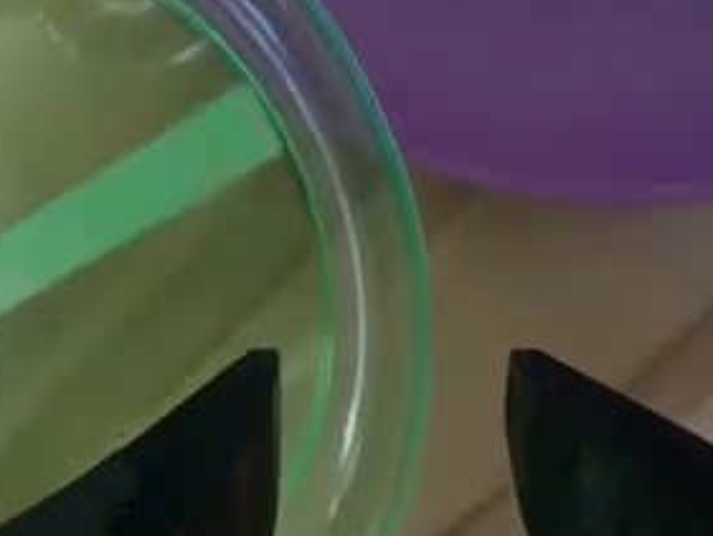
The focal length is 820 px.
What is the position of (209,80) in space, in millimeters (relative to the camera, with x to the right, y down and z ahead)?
(-27, -34, 148)

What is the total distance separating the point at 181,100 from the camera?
14.9 cm

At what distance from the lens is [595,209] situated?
14.9 centimetres

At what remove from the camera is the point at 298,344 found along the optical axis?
0.497 ft

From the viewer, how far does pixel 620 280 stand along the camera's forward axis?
0.491 ft

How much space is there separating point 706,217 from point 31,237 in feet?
0.408

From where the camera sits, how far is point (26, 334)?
157 mm

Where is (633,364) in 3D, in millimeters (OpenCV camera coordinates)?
(50, 17, 150)

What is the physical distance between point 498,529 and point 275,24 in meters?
0.101

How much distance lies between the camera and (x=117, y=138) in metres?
0.152

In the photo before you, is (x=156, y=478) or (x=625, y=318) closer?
(x=156, y=478)

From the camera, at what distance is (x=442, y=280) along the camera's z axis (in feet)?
0.499

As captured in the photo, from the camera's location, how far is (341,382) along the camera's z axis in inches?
5.93

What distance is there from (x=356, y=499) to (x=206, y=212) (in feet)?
0.194

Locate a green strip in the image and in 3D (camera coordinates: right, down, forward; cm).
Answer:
(62,237), at (-5.6, -0.6, 15.4)

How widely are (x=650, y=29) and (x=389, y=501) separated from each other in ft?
0.317
